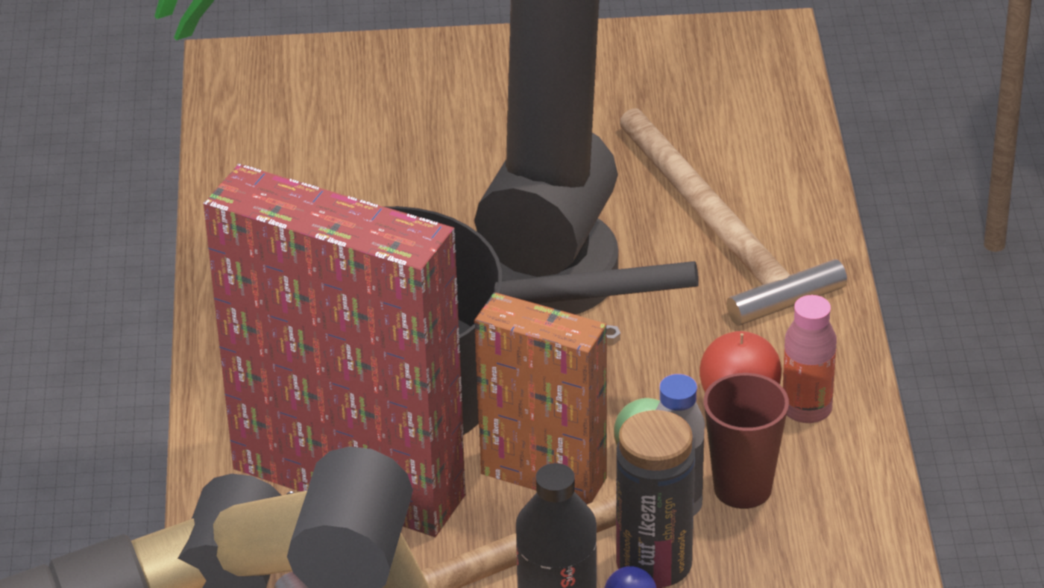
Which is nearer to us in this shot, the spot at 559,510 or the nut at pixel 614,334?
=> The spot at 559,510.
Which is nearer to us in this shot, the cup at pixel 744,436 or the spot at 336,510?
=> The spot at 336,510.
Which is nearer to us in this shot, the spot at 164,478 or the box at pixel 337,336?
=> The box at pixel 337,336.
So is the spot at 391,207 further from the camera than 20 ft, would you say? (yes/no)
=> No.
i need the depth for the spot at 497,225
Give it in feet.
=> Approx. 8.9 ft.
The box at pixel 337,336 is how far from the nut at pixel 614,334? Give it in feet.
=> Approx. 1.2 ft.
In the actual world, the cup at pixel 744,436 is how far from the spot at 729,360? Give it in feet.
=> Approx. 0.4 ft.
